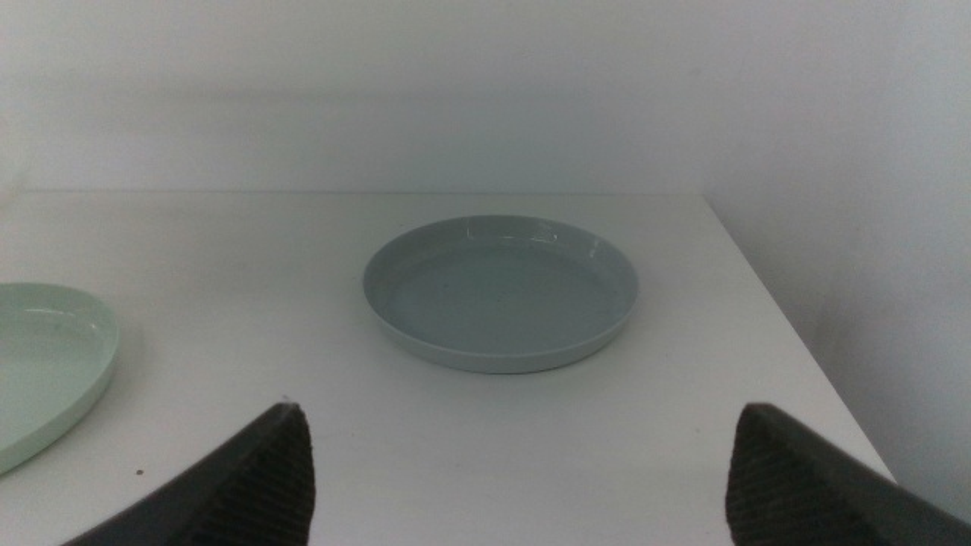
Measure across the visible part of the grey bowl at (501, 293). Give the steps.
Actual size ~ 18.1 cm
Edges: (366, 294), (636, 294)
Apparent size = 636 - 366 = 270 px
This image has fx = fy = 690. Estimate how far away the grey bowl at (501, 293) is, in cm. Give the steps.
Depth = focal length * actual size / apparent size = 690 * 18.1 / 270 = 46.3 cm
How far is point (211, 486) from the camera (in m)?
0.09
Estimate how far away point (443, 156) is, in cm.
63.5
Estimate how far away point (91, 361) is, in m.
0.40
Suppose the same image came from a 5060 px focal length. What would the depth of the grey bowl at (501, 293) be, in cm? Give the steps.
Depth = focal length * actual size / apparent size = 5060 * 18.1 / 270 = 339.2 cm
